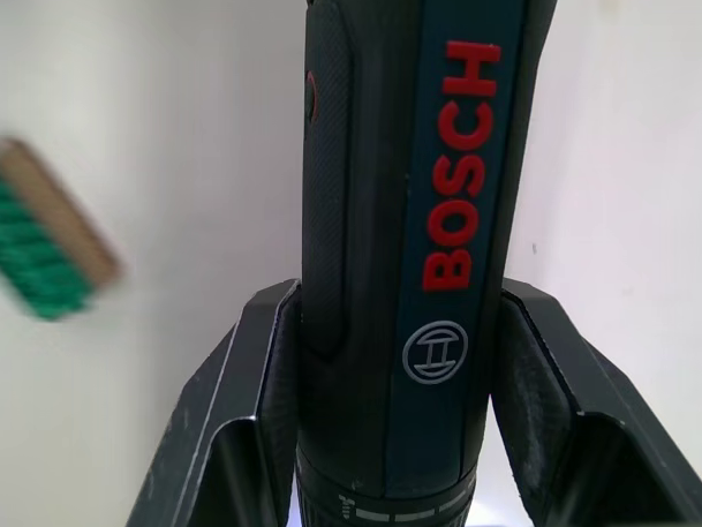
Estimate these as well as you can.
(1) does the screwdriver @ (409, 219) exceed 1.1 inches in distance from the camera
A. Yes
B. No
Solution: A
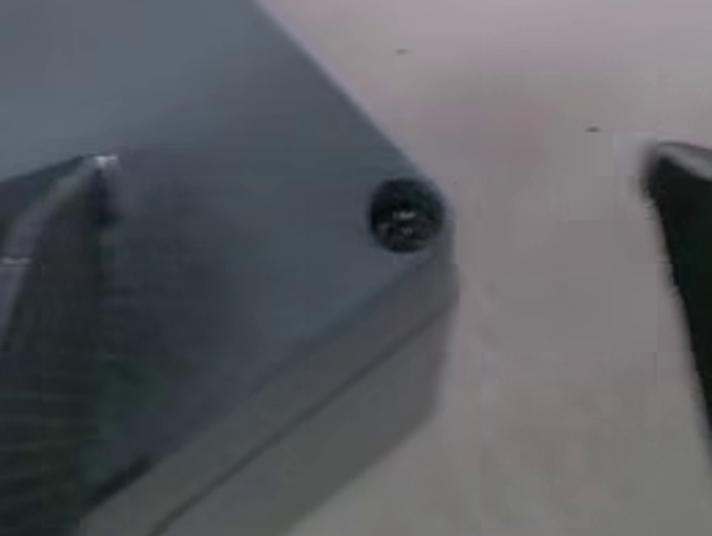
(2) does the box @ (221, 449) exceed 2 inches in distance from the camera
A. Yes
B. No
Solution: A
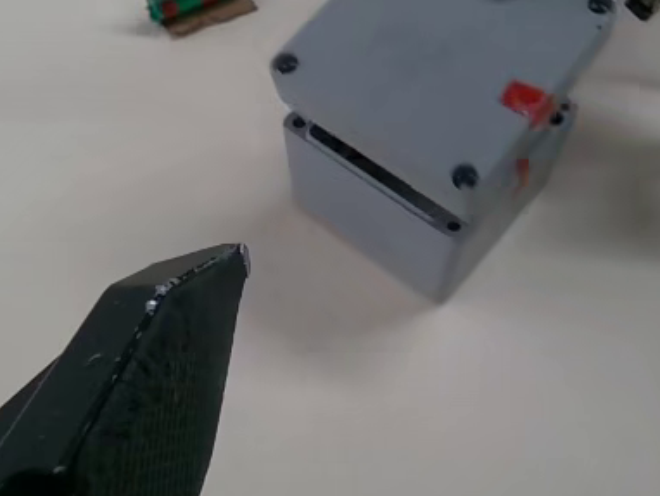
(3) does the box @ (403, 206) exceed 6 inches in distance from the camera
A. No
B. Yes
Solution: B
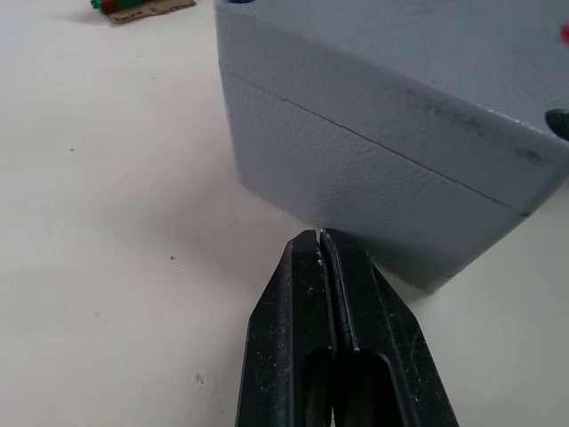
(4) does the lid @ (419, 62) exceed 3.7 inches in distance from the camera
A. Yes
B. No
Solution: B
